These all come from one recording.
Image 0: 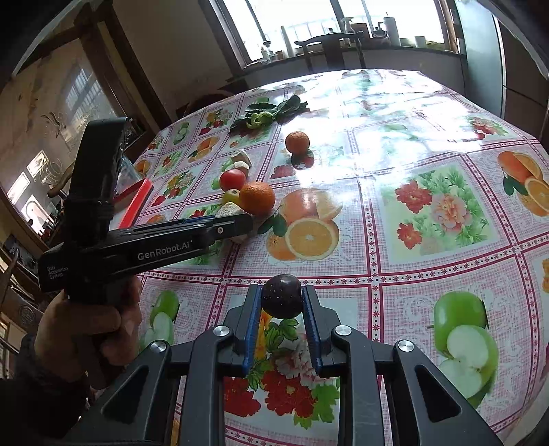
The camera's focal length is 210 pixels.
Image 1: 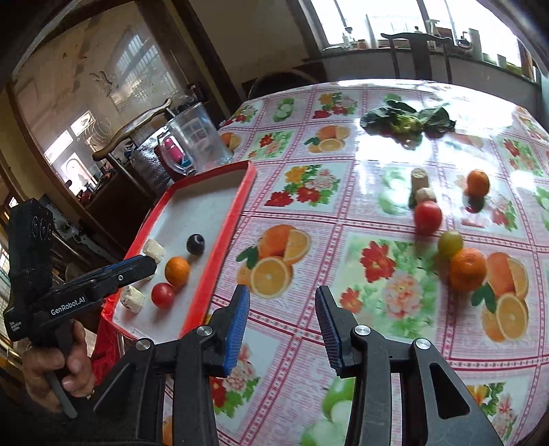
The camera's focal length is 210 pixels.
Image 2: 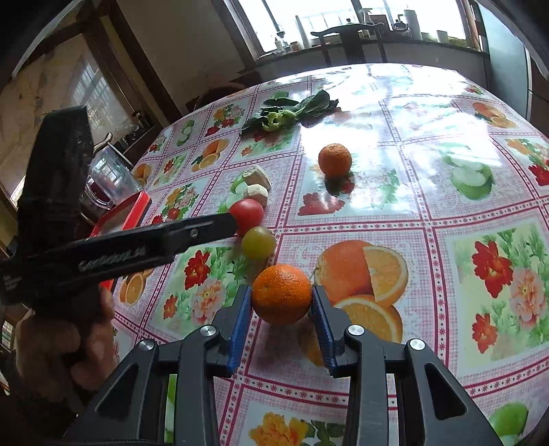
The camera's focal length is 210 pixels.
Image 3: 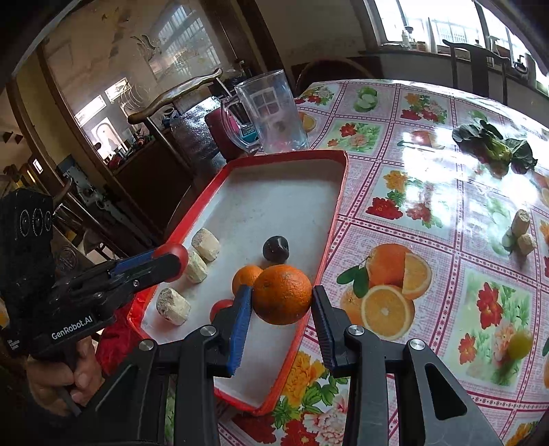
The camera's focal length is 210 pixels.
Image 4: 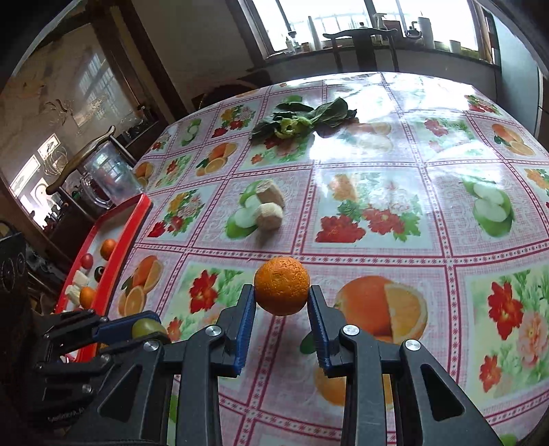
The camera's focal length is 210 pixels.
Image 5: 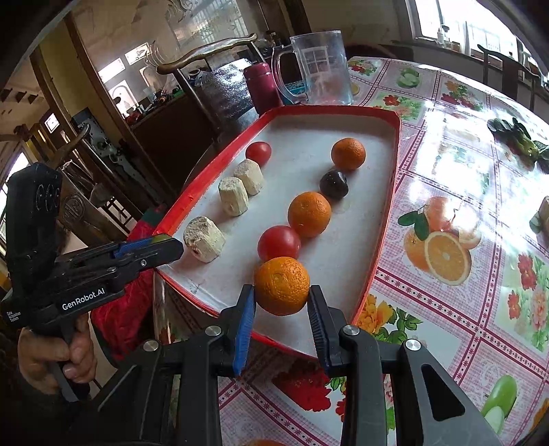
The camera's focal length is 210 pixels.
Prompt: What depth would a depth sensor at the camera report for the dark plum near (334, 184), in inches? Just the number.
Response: 7.1

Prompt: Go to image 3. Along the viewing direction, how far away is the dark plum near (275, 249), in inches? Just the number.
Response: 8.0

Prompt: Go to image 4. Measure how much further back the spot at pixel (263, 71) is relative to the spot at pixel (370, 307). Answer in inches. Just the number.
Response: 43.7

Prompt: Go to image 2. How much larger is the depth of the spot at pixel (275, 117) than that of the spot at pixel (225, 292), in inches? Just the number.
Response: 5.0

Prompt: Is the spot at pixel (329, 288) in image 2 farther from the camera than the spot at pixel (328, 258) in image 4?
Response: no

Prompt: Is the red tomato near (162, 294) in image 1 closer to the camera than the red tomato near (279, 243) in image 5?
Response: no

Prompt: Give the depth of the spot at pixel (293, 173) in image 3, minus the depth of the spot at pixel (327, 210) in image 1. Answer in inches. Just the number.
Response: 2.3

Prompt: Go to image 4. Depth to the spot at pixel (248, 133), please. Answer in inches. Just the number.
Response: 13.9

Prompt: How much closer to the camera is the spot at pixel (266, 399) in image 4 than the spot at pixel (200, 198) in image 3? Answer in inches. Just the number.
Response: 7.8

